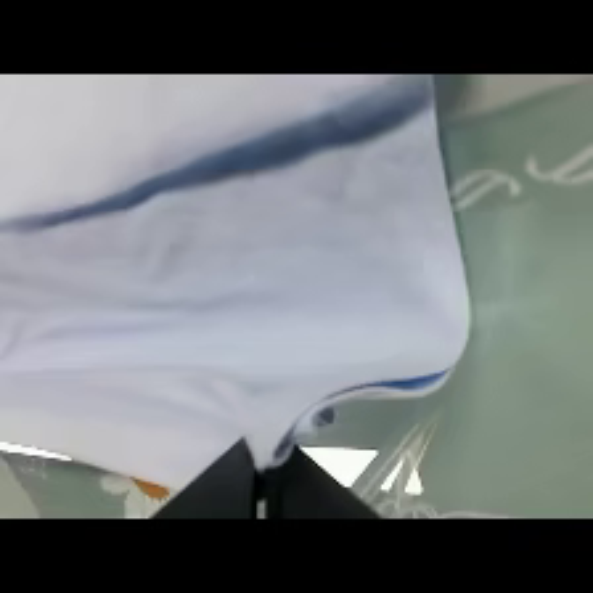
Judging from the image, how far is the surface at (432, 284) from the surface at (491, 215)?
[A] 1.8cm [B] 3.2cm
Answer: [B] 3.2cm
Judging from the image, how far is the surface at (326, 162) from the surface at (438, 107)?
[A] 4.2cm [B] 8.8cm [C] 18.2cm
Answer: [A] 4.2cm
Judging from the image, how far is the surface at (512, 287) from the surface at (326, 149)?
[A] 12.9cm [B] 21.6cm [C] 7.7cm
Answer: [C] 7.7cm
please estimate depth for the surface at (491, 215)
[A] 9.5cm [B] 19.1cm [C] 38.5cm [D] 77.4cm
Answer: [B] 19.1cm
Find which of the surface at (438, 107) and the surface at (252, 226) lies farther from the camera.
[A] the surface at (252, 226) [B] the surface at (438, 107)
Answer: [A] the surface at (252, 226)
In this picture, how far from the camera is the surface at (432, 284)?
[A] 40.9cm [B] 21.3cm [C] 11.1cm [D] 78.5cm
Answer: [B] 21.3cm
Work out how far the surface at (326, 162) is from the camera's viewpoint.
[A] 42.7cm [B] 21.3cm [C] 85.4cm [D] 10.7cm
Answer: [B] 21.3cm
